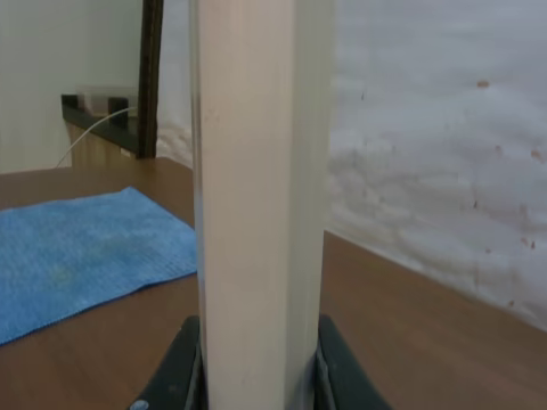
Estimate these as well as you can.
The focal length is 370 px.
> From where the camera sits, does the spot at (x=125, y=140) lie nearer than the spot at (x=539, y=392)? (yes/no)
No.
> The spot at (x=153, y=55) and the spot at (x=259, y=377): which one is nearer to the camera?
spot at (x=259, y=377)
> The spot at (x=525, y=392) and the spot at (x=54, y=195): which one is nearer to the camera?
spot at (x=525, y=392)
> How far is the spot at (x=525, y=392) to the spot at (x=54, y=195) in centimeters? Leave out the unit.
68.9
